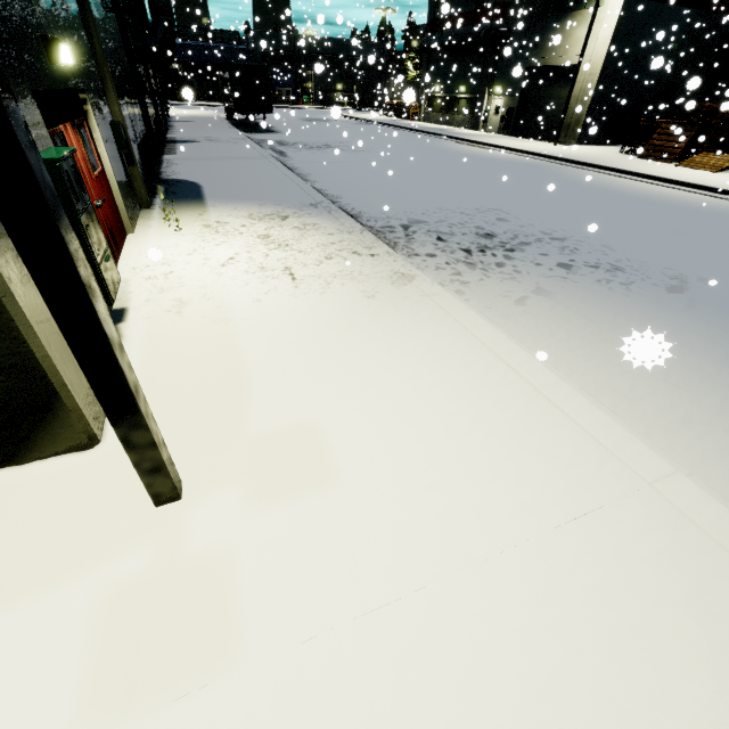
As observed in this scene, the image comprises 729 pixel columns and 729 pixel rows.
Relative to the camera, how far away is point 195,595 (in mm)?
2213

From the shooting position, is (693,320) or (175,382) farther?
(693,320)

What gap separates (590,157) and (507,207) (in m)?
13.7

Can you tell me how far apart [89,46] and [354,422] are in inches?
363

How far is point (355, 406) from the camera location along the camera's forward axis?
3582 millimetres

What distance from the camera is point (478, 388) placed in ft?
12.7

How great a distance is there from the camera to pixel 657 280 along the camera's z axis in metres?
7.15

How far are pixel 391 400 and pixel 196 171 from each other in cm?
1329

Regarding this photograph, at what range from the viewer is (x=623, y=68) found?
23734mm

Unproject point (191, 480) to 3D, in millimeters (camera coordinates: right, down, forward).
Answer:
(-1349, 904, 2850)

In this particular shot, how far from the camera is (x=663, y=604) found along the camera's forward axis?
227 cm

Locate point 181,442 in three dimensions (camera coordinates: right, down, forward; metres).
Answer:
(-1.58, 0.67, 3.14)

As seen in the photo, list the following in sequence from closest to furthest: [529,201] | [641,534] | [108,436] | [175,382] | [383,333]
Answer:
[641,534]
[108,436]
[175,382]
[383,333]
[529,201]

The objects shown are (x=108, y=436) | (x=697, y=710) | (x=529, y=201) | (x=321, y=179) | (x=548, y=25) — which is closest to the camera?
(x=697, y=710)

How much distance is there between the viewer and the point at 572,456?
3.18 m

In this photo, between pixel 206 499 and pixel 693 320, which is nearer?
pixel 206 499

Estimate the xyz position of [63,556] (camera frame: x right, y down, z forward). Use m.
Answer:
(-1.95, 1.24, 2.36)

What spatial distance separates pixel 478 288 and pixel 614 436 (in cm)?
379

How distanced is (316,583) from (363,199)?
11393 mm

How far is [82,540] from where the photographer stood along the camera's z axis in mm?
2441

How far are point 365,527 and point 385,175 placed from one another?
15.3 meters

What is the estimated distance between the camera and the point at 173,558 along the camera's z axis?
2.38 metres

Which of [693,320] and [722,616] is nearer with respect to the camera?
[722,616]
